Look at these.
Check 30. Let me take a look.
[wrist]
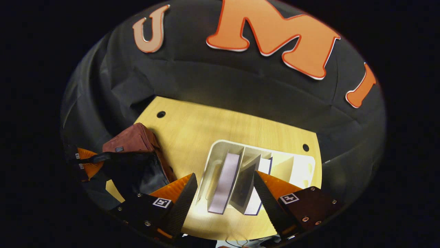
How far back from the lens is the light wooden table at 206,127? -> Approximately 50.8 centimeters.
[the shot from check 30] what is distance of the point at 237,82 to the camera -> Close to 35.9 centimeters.
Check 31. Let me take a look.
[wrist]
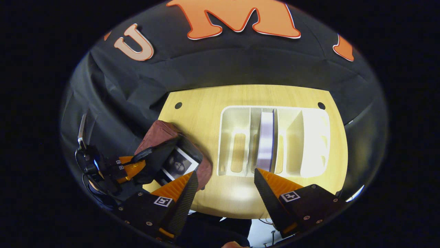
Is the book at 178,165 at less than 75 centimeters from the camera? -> yes
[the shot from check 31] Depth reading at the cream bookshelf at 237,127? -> I'd estimate 44.0 centimeters.
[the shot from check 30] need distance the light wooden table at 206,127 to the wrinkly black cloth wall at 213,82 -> ~22.9 centimeters
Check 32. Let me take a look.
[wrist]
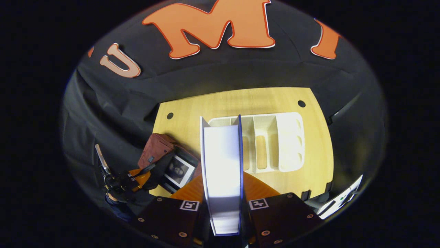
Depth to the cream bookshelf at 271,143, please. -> Roughly 44.6 centimeters from the viewpoint.
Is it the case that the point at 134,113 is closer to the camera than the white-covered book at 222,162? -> no
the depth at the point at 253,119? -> Roughly 37.2 centimeters.
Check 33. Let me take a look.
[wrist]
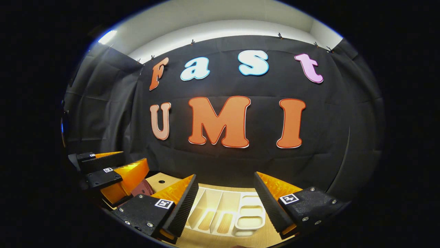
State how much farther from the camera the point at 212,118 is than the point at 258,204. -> I'd say 24.9 centimeters.
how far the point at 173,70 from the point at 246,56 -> ~53.5 centimeters
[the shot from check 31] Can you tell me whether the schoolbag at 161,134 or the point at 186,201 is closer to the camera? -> The closer one is the point at 186,201.
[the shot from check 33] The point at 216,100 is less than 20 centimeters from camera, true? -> no
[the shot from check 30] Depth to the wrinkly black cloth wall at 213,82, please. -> It's roughly 39.6 centimeters from the lens.
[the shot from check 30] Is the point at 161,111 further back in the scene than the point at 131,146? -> yes
